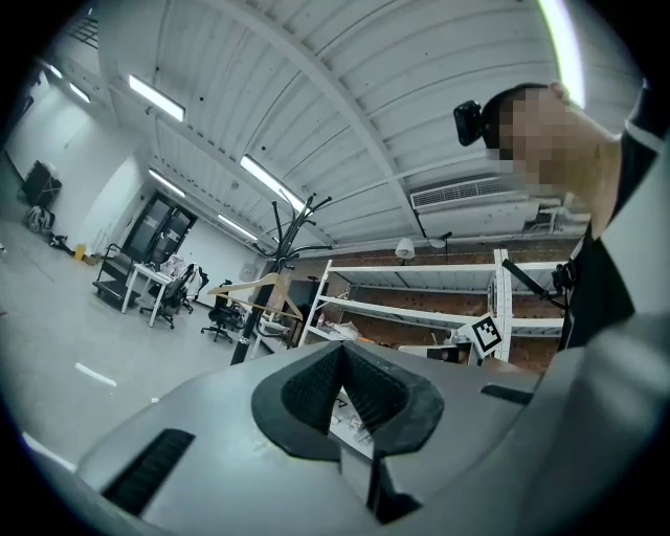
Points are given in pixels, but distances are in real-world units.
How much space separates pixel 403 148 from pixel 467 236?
131.3 cm

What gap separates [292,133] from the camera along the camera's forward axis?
151.5 centimetres

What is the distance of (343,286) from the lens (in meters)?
2.735

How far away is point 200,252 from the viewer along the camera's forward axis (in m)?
3.947

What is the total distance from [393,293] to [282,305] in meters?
2.772

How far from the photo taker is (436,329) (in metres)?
1.557

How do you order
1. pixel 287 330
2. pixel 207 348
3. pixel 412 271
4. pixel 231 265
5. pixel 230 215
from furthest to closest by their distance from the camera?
pixel 231 265
pixel 230 215
pixel 287 330
pixel 207 348
pixel 412 271

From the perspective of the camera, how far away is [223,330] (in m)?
3.145

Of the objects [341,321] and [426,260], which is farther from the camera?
[341,321]

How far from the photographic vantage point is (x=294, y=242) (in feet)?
14.749

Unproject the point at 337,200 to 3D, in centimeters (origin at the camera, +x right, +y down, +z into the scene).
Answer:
(2.7, -101.8, 234.5)

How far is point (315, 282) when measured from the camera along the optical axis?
2.660m

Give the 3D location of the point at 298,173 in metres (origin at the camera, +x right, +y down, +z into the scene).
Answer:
(-0.540, -1.364, 2.098)

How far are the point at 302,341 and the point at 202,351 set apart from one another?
65.23 inches

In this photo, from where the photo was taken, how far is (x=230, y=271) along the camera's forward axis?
4.608 meters

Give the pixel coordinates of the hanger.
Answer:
[258, 289]

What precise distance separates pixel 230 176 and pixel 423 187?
3298 mm

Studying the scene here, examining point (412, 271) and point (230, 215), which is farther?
point (230, 215)
